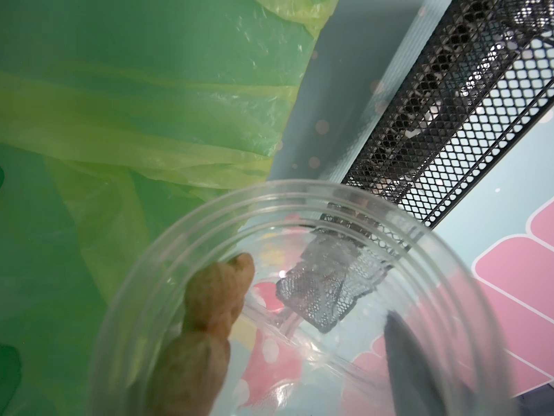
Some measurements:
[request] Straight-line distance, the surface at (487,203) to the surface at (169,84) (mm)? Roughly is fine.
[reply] roughly 459 mm
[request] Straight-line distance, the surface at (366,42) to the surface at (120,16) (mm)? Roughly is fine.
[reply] roughly 304 mm
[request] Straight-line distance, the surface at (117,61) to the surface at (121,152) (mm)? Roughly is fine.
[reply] roughly 42 mm
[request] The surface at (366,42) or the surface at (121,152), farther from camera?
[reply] the surface at (366,42)
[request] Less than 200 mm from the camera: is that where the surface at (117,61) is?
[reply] yep
